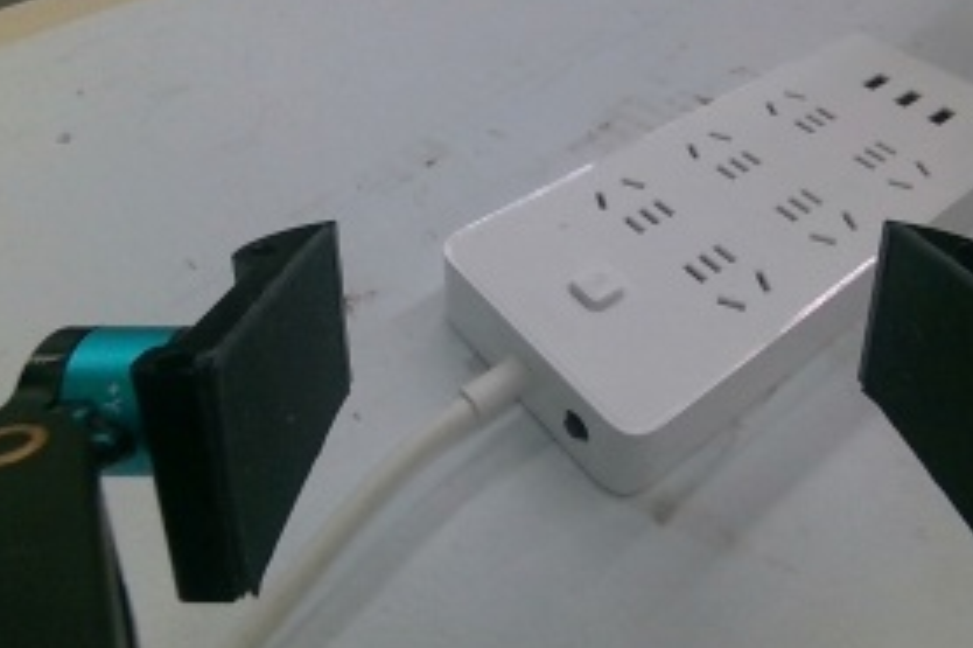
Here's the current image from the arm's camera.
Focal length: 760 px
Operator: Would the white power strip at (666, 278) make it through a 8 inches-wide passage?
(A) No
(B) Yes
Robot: (B)
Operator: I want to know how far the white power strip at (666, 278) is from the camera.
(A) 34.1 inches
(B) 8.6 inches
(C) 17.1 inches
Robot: (B)
